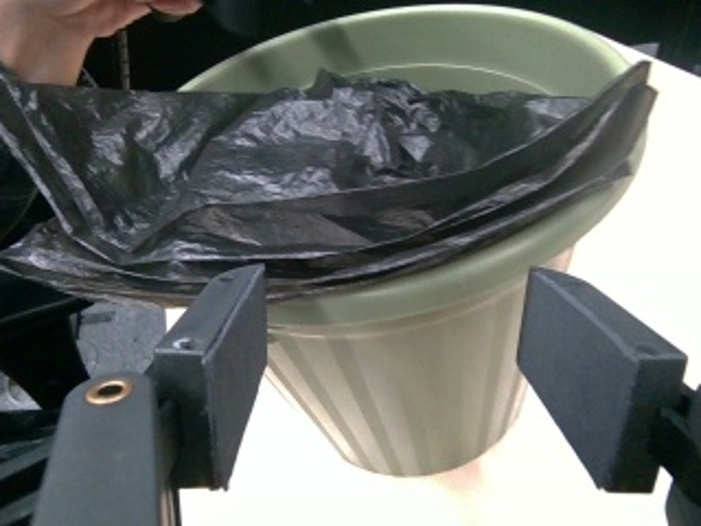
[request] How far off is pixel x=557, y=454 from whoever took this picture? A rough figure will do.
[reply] Around 27 centimetres
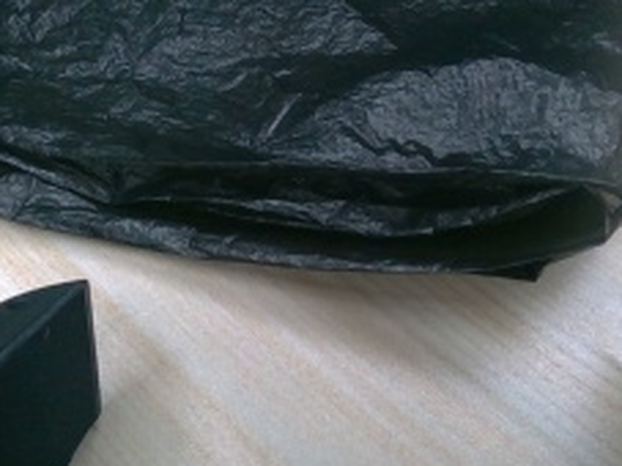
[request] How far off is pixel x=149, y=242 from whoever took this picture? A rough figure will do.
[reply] Around 10 centimetres
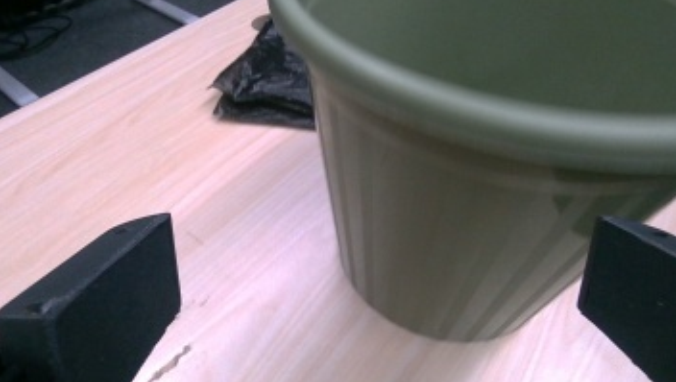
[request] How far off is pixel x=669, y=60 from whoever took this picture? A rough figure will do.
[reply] Around 21 centimetres
